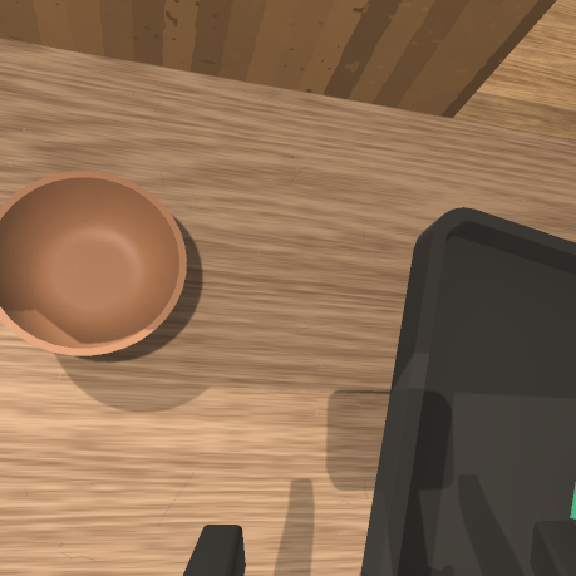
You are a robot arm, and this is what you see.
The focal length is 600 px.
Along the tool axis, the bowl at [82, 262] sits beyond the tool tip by 5.9 inches.
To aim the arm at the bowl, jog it 4.9 inches left and 0.8 inches up.
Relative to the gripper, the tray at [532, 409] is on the right.
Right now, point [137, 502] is 6.1 inches from the gripper tips.
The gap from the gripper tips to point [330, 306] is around 6.9 inches.
